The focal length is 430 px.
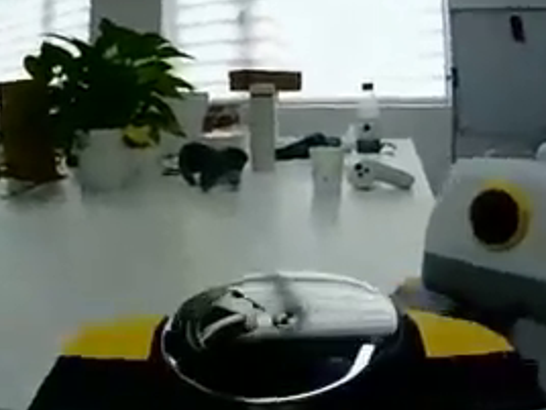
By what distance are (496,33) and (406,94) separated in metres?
0.620

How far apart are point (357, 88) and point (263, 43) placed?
0.616 metres

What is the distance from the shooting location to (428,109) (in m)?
2.108

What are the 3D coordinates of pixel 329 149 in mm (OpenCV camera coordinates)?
(106, -104, 801)

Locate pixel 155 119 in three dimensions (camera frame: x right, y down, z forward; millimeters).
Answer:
(-265, -186, 921)

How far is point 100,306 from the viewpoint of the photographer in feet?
1.198

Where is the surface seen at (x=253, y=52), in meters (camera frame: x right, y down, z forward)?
(-0.119, -0.894, 2.399)

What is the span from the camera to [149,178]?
0.901 m

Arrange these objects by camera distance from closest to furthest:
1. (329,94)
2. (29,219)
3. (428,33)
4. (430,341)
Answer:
1. (430,341)
2. (29,219)
3. (428,33)
4. (329,94)

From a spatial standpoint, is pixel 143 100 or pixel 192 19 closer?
pixel 143 100

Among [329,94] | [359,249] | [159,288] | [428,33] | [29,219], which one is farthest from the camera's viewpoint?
[329,94]

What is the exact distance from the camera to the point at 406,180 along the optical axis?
81.9 cm

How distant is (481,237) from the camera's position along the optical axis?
162 mm

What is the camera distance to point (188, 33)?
8.212ft

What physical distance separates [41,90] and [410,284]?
3.128 feet

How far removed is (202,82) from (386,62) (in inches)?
44.12

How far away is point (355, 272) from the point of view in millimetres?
441

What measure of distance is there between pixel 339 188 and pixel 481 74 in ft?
4.540

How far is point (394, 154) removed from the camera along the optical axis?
131.7 centimetres

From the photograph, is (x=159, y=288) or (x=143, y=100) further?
(x=143, y=100)

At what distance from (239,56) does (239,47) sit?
5.0 cm

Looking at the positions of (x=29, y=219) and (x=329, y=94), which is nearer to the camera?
(x=29, y=219)

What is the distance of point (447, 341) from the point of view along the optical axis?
0.085 m
